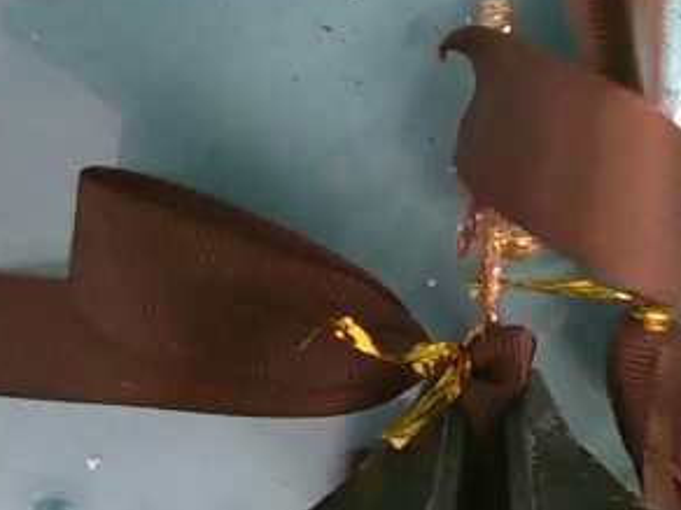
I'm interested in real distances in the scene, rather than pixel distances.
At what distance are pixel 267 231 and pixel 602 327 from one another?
5.5 centimetres

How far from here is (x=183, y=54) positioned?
129 mm

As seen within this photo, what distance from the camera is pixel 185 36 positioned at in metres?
0.13

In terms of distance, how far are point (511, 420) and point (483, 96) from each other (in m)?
0.04

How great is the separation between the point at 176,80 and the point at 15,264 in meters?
0.04

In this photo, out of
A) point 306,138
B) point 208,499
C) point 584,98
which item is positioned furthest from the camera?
point 208,499

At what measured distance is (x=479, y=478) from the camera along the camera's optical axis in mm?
118

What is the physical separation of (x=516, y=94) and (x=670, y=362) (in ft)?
0.17

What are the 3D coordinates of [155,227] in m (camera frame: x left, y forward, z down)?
(0.025, 0.133, -0.004)

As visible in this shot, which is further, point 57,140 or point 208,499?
point 208,499

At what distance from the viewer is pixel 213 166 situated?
0.14 m

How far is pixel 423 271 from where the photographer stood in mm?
142

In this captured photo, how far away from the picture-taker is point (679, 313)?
137 mm

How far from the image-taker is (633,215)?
0.379 ft

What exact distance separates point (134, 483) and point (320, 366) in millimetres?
50

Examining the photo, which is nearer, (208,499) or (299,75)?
(299,75)

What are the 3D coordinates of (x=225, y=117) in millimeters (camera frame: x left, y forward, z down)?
(16, 133, -19)

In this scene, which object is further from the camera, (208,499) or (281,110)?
(208,499)

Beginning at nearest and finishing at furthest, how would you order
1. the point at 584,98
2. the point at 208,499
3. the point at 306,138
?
the point at 584,98
the point at 306,138
the point at 208,499

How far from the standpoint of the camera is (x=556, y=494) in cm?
8.8

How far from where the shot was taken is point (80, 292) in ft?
0.47

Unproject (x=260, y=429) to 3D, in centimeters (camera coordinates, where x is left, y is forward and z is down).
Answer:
(1.3, 16.0, 3.0)

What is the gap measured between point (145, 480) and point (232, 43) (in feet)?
0.27
